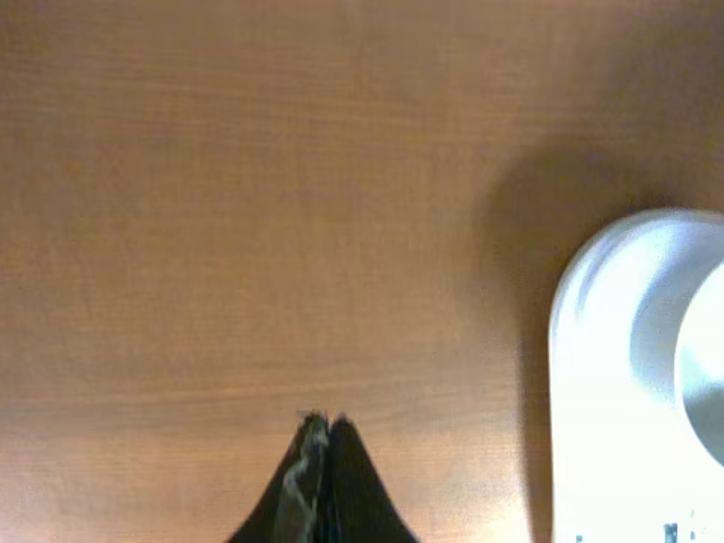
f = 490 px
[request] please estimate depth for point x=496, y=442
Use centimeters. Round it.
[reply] 30
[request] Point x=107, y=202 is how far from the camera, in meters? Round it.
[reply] 0.28
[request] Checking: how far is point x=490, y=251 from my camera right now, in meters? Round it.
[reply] 0.31
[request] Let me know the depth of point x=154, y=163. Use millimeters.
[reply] 281
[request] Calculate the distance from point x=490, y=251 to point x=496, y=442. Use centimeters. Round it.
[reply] 12
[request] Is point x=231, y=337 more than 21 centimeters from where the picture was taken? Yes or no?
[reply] yes
